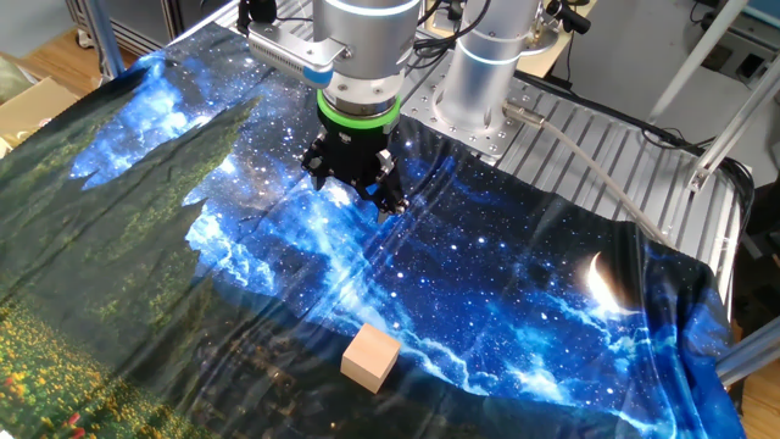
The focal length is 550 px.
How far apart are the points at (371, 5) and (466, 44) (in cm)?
60.4
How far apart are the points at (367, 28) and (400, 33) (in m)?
0.032
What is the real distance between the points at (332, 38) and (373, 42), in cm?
3.9
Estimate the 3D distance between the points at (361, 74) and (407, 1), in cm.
8.0
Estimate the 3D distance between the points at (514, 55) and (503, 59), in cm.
2.3
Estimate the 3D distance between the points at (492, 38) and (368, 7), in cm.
57.4
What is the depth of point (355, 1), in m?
0.457
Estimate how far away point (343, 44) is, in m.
0.494
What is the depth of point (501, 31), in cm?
96.4
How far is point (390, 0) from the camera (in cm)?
45.9
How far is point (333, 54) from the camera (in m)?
0.509
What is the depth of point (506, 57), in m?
1.012
